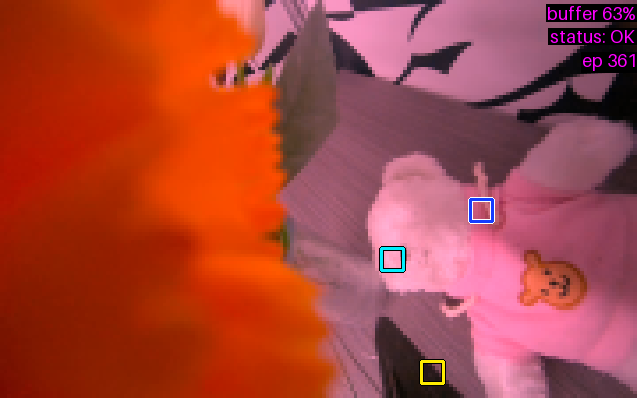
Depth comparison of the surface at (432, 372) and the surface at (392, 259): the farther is the surface at (392, 259).
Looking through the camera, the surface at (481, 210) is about 19.0 cm away.
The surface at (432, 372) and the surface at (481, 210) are 17.5 cm apart.
